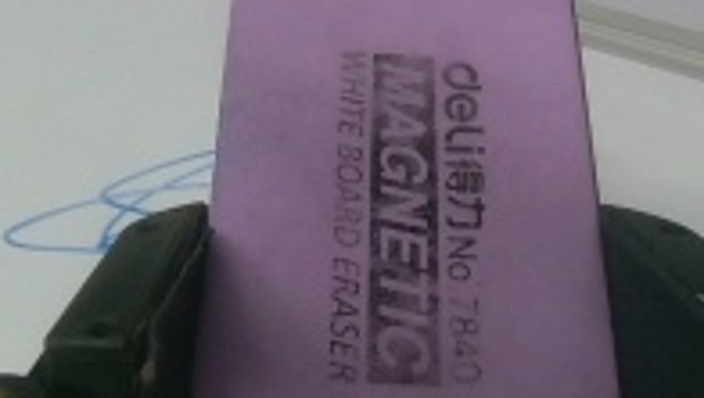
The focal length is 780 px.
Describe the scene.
A purple Deli magnetic whiteboard eraser with dark printed lettering sits between two dark gripper fingers. Behind it is a pale surface with a looping blue pen mark on the left.
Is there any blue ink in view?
Yes, a looping blue line.
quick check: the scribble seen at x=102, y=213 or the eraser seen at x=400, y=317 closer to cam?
The eraser.
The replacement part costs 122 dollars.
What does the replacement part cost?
122 dollars
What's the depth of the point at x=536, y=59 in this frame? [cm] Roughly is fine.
About 10 cm.
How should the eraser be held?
Grip it gently by its two long sides so that it stays steady without being squashed.
